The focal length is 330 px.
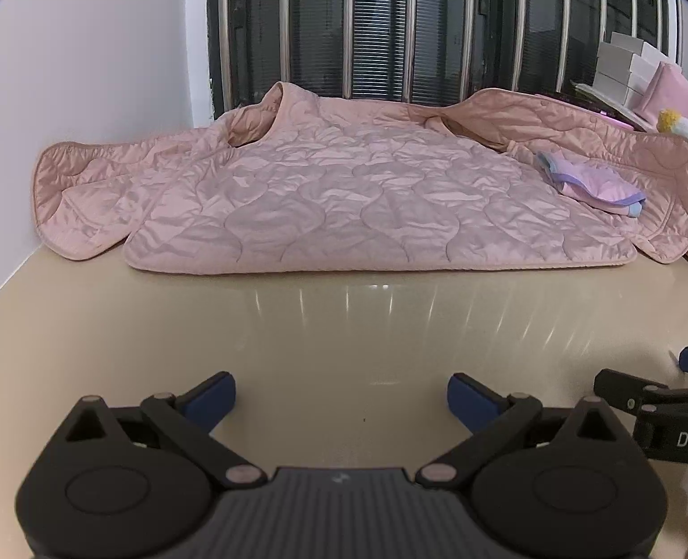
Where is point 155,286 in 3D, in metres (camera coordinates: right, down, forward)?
(-0.140, 0.004, 0.222)

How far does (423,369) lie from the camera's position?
168 millimetres

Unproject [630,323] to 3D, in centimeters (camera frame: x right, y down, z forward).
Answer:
(22.8, 3.2, 19.3)

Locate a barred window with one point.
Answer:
[389, 44]

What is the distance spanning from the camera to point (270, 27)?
62.5 centimetres

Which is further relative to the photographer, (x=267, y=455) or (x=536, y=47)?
(x=536, y=47)

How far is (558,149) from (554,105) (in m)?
0.083

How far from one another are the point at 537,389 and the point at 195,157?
16.60 inches

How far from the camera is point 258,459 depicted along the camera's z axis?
128 mm

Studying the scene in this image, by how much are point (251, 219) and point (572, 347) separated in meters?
0.266

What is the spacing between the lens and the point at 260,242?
0.818 feet

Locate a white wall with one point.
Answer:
(75, 80)

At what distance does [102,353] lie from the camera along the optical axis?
0.171 meters

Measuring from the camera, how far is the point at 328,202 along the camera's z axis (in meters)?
0.311

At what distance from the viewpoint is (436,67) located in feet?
2.299

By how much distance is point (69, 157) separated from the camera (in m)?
0.322

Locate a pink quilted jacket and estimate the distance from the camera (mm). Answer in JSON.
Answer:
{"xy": [344, 201], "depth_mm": 314}

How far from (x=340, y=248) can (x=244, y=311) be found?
0.278 feet

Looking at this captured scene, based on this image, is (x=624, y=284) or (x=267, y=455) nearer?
(x=267, y=455)

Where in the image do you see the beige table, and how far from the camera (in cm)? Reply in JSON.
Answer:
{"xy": [344, 339], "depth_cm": 18.5}

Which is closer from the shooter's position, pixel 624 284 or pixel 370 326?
pixel 370 326
